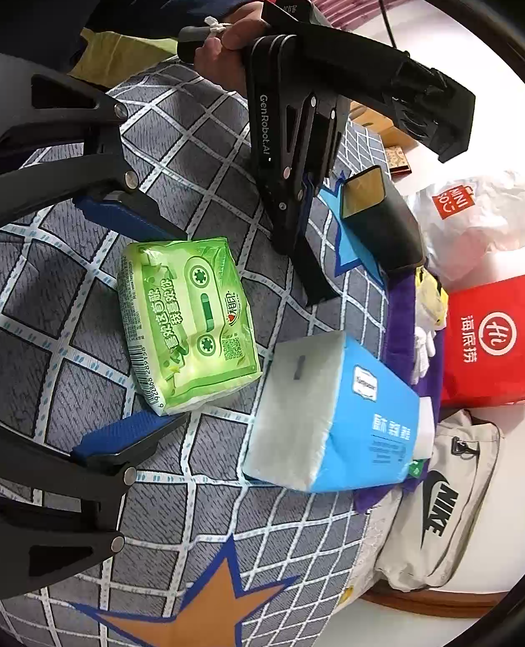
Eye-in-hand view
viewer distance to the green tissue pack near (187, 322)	10.0 cm.
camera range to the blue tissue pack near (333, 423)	11.4 cm.
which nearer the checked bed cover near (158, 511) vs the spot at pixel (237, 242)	The checked bed cover near (158, 511).
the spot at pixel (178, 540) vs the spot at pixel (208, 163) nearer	The spot at pixel (178, 540).
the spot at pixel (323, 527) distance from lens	17.6 cm.
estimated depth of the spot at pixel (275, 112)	9.1 cm.
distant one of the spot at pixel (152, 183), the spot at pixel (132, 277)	The spot at pixel (152, 183).
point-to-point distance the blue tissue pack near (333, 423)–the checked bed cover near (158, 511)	9.4 cm.
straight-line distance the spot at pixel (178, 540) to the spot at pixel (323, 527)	15.2 cm.
